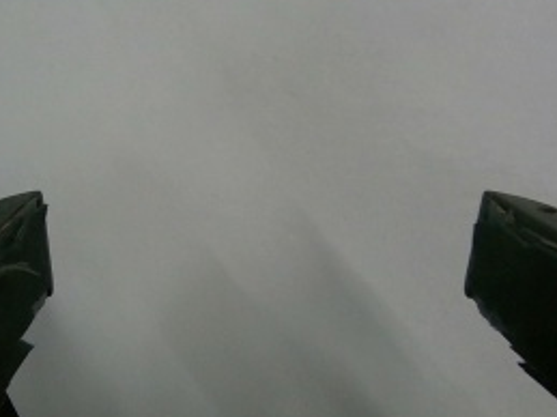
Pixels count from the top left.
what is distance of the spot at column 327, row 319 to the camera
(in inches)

5.3 in

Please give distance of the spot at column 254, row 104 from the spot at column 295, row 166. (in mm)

25 mm

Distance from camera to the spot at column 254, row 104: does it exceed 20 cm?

No

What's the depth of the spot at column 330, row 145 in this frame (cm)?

15.2 cm

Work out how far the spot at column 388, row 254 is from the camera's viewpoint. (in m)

0.143 m

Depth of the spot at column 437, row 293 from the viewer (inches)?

5.6 in

